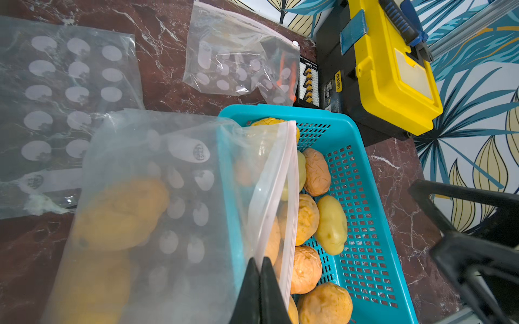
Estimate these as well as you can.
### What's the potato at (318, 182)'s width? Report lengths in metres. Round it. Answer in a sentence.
It's about 0.04 m across.

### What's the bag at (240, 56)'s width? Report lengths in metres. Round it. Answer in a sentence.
It's about 0.25 m across.

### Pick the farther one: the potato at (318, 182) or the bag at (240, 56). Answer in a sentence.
I think the bag.

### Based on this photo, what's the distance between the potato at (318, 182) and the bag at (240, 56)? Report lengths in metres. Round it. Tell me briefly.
Around 0.30 m.

